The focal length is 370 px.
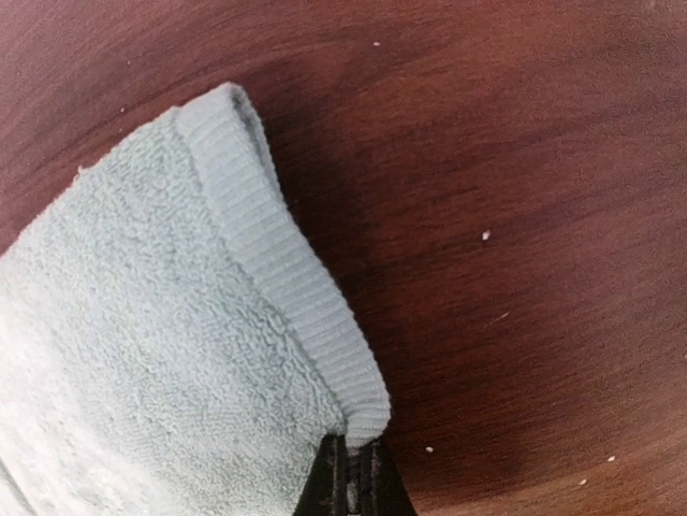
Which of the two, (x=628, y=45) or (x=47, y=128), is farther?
(x=47, y=128)

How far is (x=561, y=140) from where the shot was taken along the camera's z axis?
72mm

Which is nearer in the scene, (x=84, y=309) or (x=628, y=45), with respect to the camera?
(x=628, y=45)

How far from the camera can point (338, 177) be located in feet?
0.259

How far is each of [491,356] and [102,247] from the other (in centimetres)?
10.5

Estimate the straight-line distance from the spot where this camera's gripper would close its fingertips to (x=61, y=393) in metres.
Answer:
0.107

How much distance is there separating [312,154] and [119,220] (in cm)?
5.4

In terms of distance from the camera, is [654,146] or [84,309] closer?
[654,146]

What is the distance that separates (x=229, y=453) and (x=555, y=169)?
0.112 metres

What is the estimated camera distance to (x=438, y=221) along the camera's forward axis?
0.078 meters

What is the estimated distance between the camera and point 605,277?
74 millimetres

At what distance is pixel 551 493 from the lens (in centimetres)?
8.3

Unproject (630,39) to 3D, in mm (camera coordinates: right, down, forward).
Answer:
(75, -58, 65)

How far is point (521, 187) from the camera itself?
75 millimetres

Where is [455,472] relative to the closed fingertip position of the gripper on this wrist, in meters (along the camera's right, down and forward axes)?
(0.028, 0.005, -0.007)

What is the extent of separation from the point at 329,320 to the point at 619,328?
2.95 inches

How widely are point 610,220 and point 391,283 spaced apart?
0.057 meters

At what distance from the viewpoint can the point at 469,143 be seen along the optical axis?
75 millimetres

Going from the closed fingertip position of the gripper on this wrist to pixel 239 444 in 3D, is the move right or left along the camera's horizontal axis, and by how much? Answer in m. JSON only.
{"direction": "left", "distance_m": 0.031}

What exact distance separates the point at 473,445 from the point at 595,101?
93 mm

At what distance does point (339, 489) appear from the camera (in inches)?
2.62

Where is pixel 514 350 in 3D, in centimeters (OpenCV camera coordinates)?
(4.0, 2.3, 7.9)

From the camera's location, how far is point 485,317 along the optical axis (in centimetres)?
7.9

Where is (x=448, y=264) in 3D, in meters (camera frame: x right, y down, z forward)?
(0.022, 0.002, 0.079)

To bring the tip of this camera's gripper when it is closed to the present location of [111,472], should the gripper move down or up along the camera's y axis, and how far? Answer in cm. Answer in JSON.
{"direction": "down", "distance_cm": 2.7}
